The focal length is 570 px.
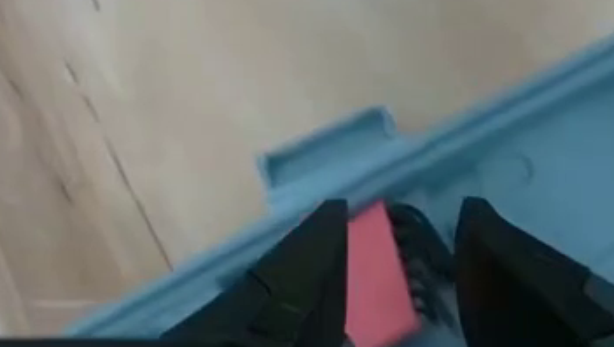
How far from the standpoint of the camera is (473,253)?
8.9cm

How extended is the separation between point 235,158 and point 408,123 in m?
0.058

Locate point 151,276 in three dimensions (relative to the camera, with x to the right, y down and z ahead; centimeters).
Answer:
(-4.9, 3.2, 18.8)

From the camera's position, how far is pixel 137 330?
17.7 centimetres

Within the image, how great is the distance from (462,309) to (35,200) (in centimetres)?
16.8

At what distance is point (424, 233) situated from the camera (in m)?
0.155

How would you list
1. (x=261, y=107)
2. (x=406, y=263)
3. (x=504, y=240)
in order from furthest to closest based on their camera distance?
(x=261, y=107) > (x=406, y=263) > (x=504, y=240)

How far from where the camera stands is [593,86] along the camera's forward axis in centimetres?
15.4

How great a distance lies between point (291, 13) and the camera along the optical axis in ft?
0.664

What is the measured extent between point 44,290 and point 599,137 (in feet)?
0.599

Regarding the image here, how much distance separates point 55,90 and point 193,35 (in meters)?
0.059

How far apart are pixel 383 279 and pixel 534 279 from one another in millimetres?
77

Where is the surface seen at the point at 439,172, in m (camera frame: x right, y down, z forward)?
(0.038, 0.000, 0.162)

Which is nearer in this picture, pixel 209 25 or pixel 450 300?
pixel 450 300

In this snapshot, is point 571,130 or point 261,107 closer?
point 571,130

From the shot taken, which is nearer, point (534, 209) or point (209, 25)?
point (534, 209)

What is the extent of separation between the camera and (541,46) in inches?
6.77

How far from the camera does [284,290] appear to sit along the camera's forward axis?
0.231ft

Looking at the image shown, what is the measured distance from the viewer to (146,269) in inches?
7.45

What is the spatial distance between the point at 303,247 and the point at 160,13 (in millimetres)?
164

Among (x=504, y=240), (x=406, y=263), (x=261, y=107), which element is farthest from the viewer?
(x=261, y=107)

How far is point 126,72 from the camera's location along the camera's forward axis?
0.216 meters

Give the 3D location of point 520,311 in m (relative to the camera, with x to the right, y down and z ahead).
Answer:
(0.027, 0.018, 0.073)
